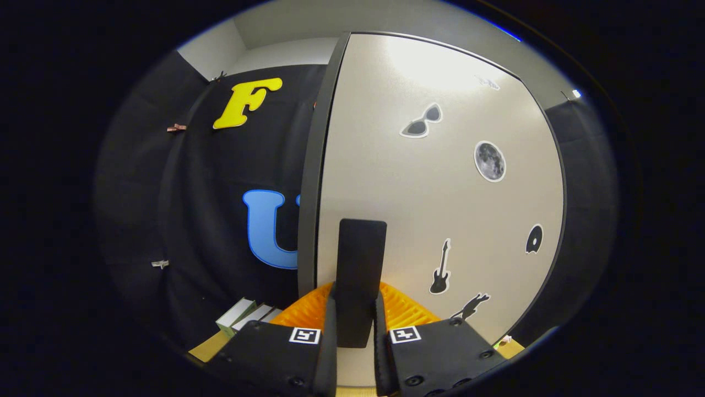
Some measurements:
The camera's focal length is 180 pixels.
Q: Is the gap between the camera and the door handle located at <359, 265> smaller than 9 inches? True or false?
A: True.
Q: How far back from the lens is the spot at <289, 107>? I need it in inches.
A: ~20.3 inches.
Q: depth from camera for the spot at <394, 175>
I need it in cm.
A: ~14.5 centimeters.
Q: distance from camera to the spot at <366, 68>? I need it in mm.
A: ~151 millimeters.
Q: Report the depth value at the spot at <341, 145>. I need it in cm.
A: ~14.7 centimeters.
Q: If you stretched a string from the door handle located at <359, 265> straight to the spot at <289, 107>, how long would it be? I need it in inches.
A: ~25.0 inches.
